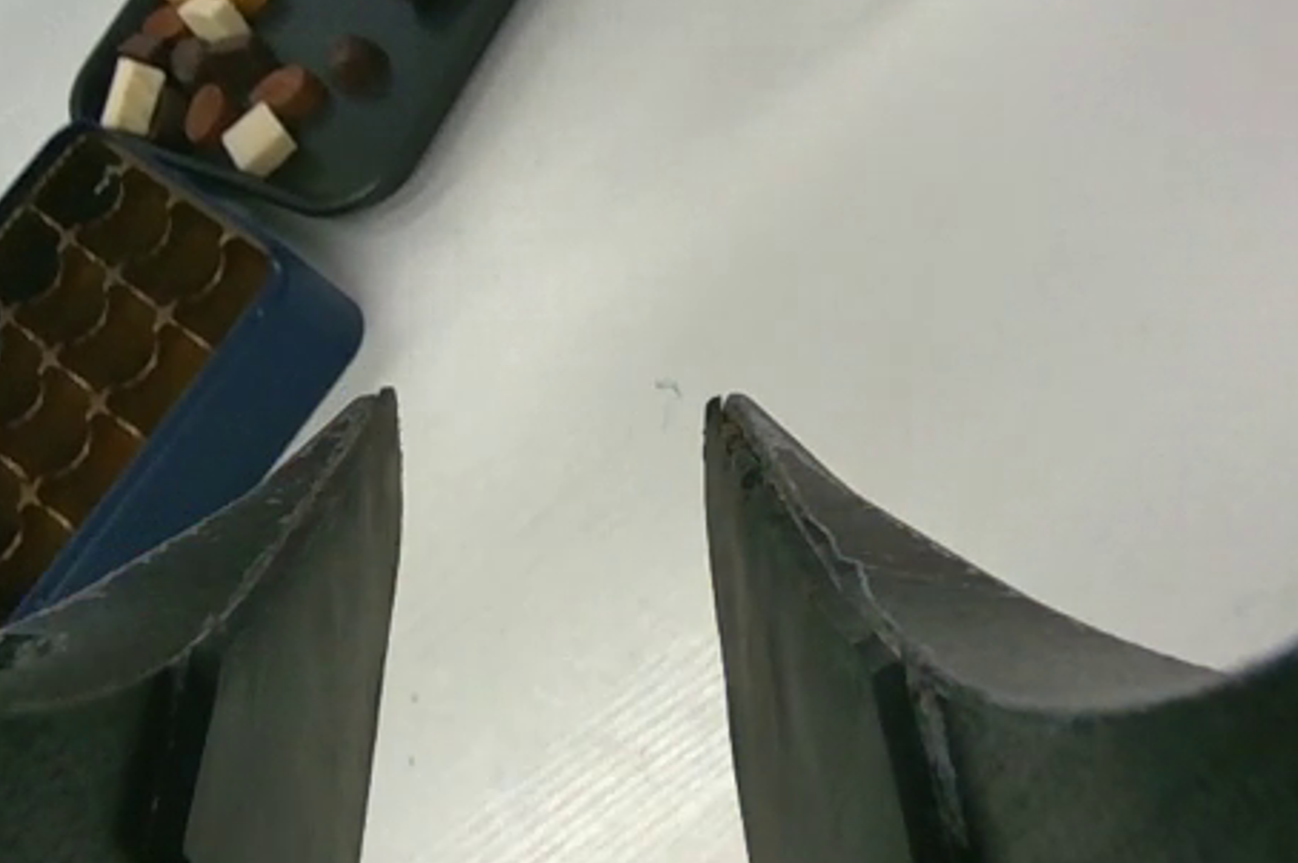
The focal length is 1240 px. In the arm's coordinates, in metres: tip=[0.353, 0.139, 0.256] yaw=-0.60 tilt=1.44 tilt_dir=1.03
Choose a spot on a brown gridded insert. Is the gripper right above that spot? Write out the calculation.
Brown gridded insert: pixel (92, 304)
Spot straight below the gripper: (911, 760)
Gap right in the image ≈ -0.315 m
Gap up in the image ≈ 0.201 m
Image right, in the arm's axes = (cos(yaw), sin(yaw)) = (cos(-0.60), sin(-0.60)) = (0.825, -0.565)
Image up, in the arm's axes = (-sin(yaw), cos(yaw)) = (0.565, 0.825)
Move = gap right · image right + gap up · image up = -0.315 · (0.825, -0.565) + 0.201 · (0.565, 0.825) = (-0.146, 0.344) m
Target = tip + move = (0.353, 0.139) + (-0.146, 0.344) = (0.207, 0.483) m
Distance to move = √((-0.146)² + 0.344²) = 0.374 m
Lined up (within 0.02 m)? 0.374 ≥ 0.02, so no
